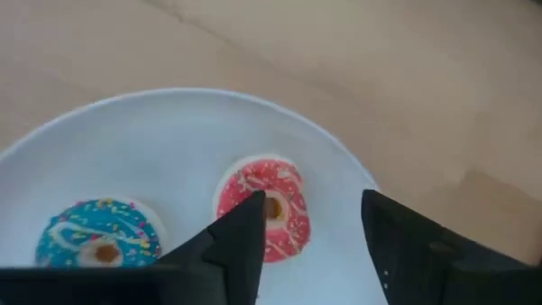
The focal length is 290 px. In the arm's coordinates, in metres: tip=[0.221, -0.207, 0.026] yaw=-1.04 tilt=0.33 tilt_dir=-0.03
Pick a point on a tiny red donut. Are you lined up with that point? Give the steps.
Tiny red donut: at (265, 172)
Where the gripper would land: (303, 194)
Offset right in the picture ≈ -0.017 m
Offset up in the picture ≈ 0.010 m
Picture right, in the arm's axes = (cos(yaw), sin(yaw)) = (cos(-1.04), sin(-1.04)) = (0.506, -0.862)
Picture up, in the arm's axes = (-sin(yaw), cos(yaw)) = (0.862, 0.506)
Move = offset right * picture right + offset up * picture up = -0.017 * (0.506, -0.862) + 0.010 * (0.862, 0.506) = (0.000, 0.020) m
Goal = tip + move = (0.221, -0.207) + (0.000, 0.020) = (0.221, -0.187) m
Length of the move = sqrt(0.000^2 + 0.020^2) = 0.02000 m
Lined up (within 0.02 m)? 0.02000 >= 0.02, so no
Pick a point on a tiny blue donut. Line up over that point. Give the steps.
Tiny blue donut: at (105, 234)
Where the gripper would land: (303, 194)
Offset right in the picture ≈ -0.081 m
Offset up in the picture ≈ -0.013 m
Picture right, in the arm's axes = (cos(yaw), sin(yaw)) = (cos(-1.04), sin(-1.04)) = (0.506, -0.862)
Picture up, in the arm's axes = (-sin(yaw), cos(yaw)) = (0.862, 0.506)
Move = offset right * picture right + offset up * picture up = -0.081 * (0.506, -0.862) + (-0.013) * (0.862, 0.506) = (-0.052, 0.063) m
Goal = tip + move = (0.221, -0.207) + (-0.052, 0.063) = (0.169, -0.144) m
Length of the move = sqrt((-0.052)^2 + 0.063^2) = 0.082 m
Lined up before the move (within 0.02 m)? 0.082 >= 0.02, so no
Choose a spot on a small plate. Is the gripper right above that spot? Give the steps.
Small plate: at (147, 145)
Where the gripper would land: (303, 194)
Offset right in the picture ≈ -0.065 m
Offset up in the picture ≈ 0.022 m
Picture right, in the arm's axes = (cos(yaw), sin(yaw)) = (cos(-1.04), sin(-1.04)) = (0.506, -0.862)
Picture up, in the arm's axes = (-sin(yaw), cos(yaw)) = (0.862, 0.506)
Move = offset right * picture right + offset up * picture up = -0.065 * (0.506, -0.862) + 0.022 * (0.862, 0.506) = (-0.014, 0.067) m
Goal = tip + move = (0.221, -0.207) + (-0.014, 0.067) = (0.207, -0.140) m
Length of the move = sqrt((-0.014)^2 + 0.067^2) = 0.068 m
Lined up (within 0.02 m)? 0.068 >= 0.02, so no
